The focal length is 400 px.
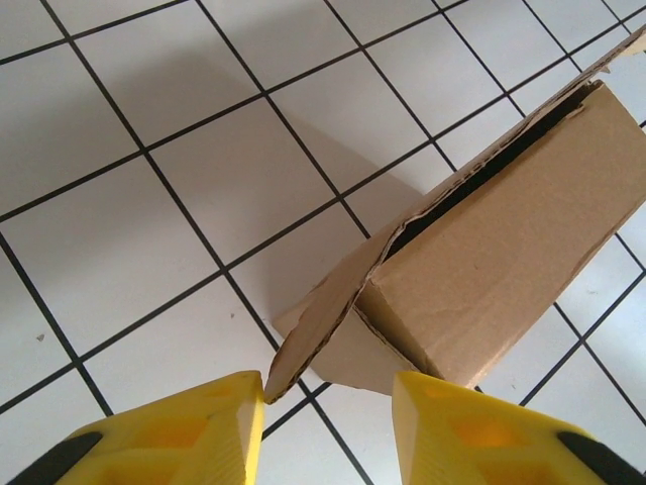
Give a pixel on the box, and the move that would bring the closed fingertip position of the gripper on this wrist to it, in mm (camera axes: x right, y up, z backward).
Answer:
(505, 232), offset (62, 38, -43)

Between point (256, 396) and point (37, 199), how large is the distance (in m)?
0.241

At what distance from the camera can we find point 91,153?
10.41 inches

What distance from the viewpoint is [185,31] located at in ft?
0.998

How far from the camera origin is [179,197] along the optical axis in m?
0.271

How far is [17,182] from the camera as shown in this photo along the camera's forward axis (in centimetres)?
24.9

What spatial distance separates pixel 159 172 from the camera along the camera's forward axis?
0.892 ft

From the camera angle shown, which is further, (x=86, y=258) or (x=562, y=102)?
(x=86, y=258)

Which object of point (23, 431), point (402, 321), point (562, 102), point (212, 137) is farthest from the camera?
point (212, 137)

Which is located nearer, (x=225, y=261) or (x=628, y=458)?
(x=225, y=261)

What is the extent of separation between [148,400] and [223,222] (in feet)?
0.391

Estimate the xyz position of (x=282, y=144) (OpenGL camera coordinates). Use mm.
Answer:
(-29, 75, -299)

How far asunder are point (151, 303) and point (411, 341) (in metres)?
0.186

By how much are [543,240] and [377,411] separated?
17.2 cm

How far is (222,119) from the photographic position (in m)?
0.293

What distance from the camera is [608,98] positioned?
16.7cm

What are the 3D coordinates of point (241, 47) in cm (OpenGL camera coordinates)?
(-6.2, 15.5, -31.2)

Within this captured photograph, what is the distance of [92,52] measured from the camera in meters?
0.283
